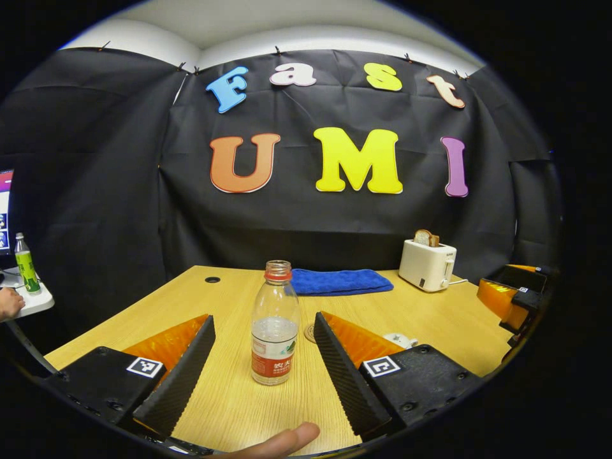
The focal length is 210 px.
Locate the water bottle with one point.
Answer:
[275, 324]

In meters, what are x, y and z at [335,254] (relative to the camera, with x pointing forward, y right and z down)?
(0.740, 0.109, 0.105)

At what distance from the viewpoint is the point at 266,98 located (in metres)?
0.708

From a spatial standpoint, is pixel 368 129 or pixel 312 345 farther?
pixel 368 129

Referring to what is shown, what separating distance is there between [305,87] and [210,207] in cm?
72.3

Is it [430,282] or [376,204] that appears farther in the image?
[376,204]

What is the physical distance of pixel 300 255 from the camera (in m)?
0.737

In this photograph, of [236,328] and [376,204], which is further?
[376,204]

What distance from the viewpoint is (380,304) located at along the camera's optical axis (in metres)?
0.487

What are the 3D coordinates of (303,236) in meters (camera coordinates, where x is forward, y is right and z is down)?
(0.723, -0.007, 0.027)

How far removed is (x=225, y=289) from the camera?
1.717 ft

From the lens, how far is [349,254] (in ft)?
2.432

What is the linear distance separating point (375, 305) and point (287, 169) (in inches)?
23.24

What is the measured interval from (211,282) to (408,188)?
0.798m

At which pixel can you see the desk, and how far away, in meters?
(423,312), 0.423 meters

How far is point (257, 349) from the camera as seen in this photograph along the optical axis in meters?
0.194

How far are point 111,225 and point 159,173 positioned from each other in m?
0.329

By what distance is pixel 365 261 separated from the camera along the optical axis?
0.753 meters

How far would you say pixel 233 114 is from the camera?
0.712 metres
